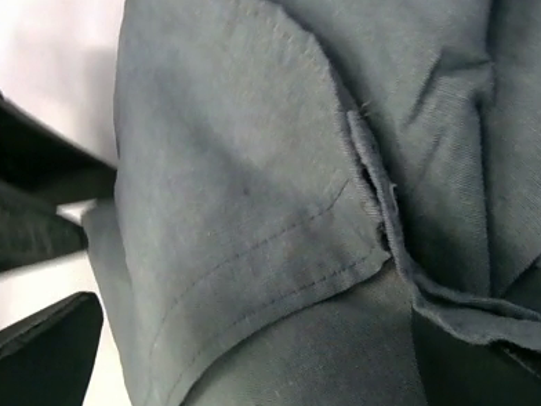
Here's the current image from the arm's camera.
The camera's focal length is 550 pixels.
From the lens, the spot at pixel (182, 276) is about 20 centimetres away.
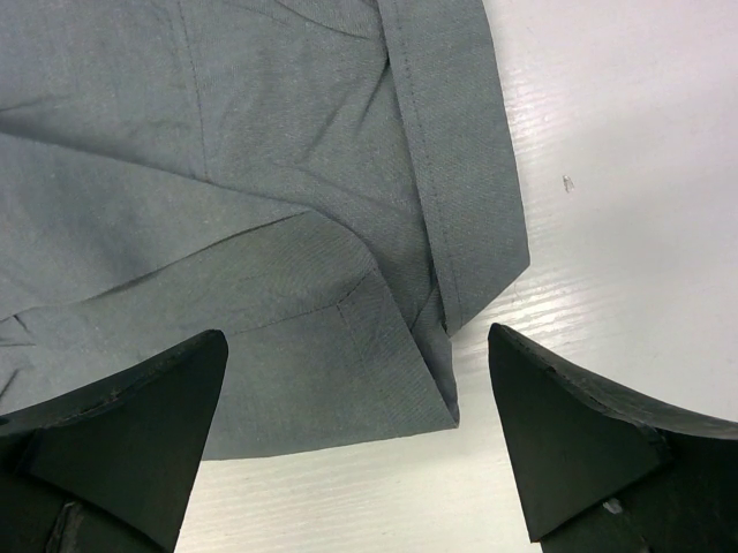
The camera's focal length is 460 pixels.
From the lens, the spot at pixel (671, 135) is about 19 centimetres away.
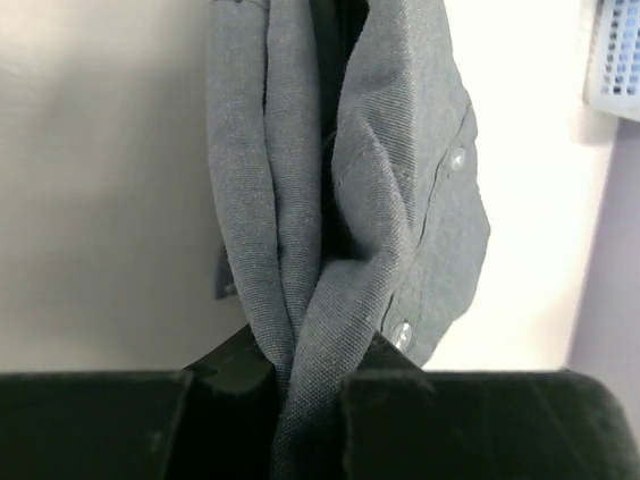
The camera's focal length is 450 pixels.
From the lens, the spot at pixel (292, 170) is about 11 centimetres away.
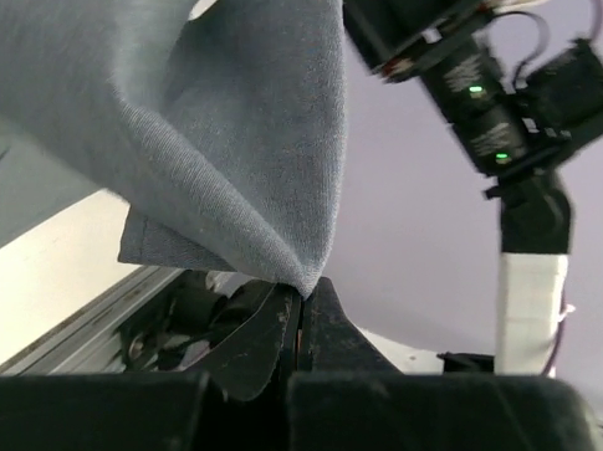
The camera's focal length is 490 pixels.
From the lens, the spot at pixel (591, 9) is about 60 centimetres away.
